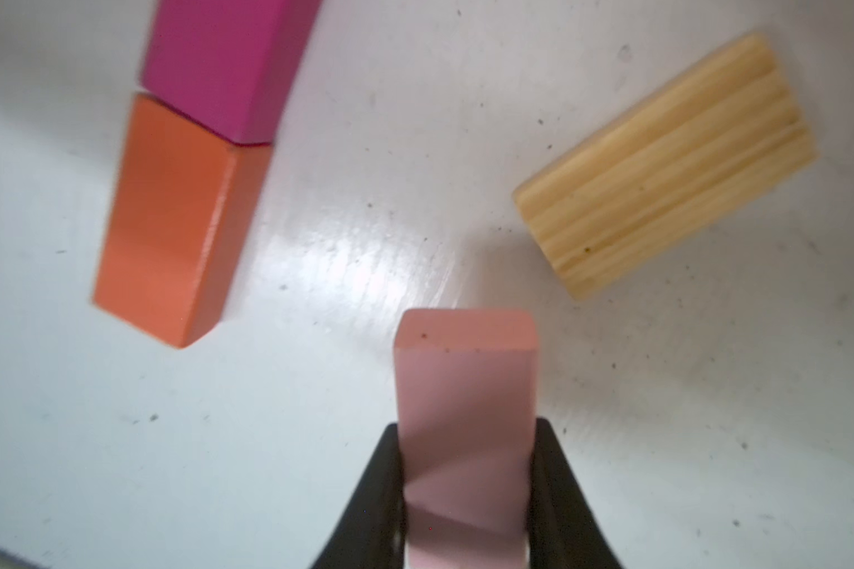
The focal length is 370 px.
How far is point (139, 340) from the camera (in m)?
0.12
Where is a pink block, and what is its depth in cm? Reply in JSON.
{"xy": [466, 388], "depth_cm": 7.5}
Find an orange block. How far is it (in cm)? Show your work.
Pixel: (170, 230)
Opposite edges: (138, 328), (203, 128)
Apparent size = √((203 − 138)² + (328 − 128)²) = 210 px
True size ≈ 5.9 cm
Depth = focal length × true size / apparent size = 370 × 5.9 / 210 = 10.4 cm
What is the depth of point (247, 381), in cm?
12.4
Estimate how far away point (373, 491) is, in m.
0.07
